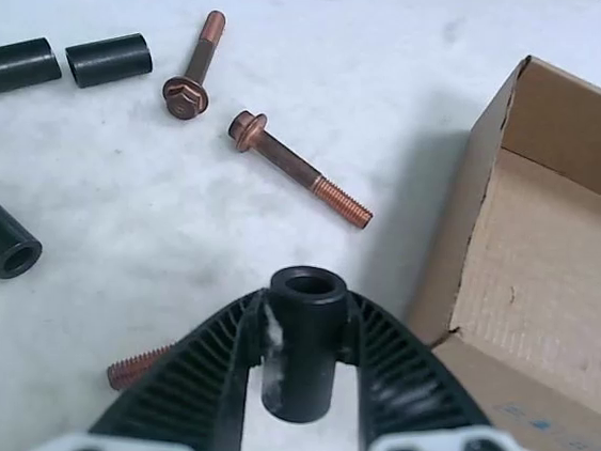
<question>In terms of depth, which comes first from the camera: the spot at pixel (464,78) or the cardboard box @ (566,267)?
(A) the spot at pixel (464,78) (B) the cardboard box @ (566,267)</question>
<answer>B</answer>
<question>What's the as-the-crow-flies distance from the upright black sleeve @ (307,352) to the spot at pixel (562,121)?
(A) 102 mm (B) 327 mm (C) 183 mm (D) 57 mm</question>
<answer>C</answer>
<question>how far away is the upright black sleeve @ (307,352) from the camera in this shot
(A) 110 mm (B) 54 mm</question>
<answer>A</answer>
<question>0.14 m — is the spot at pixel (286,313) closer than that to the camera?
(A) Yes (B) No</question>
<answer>A</answer>
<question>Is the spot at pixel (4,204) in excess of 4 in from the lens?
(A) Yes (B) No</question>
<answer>A</answer>
